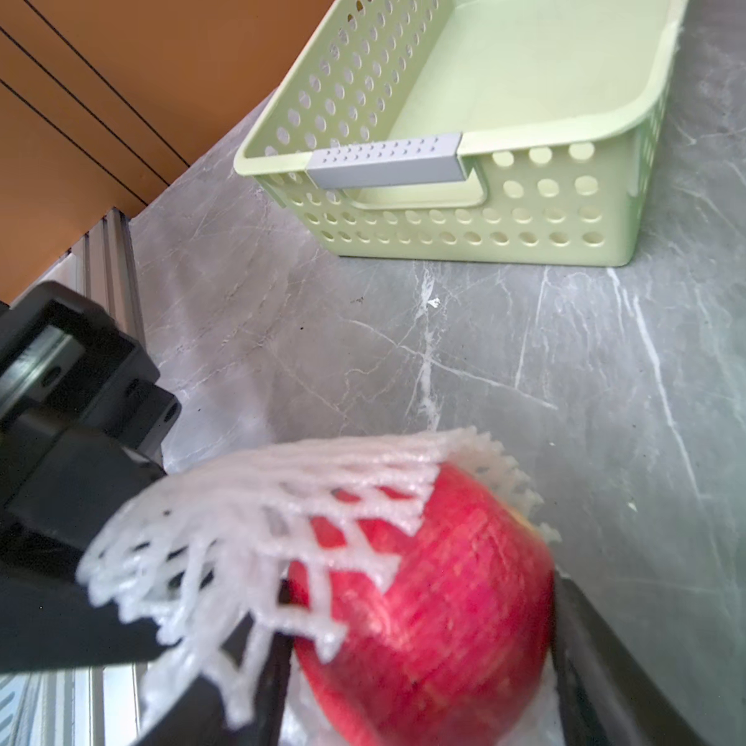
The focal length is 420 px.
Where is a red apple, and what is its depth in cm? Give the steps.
Pixel: (421, 601)
Endpoints: (342, 571), (537, 682)
Size in the image = √((537 - 342)² + (682 - 571)²) = 224 px
True size ≈ 4.2 cm
Distance = focal length × true size / size in the image = 420 × 4.2 / 224 = 7.9 cm
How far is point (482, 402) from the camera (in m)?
0.198
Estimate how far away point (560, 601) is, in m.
0.082
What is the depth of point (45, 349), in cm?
10.6
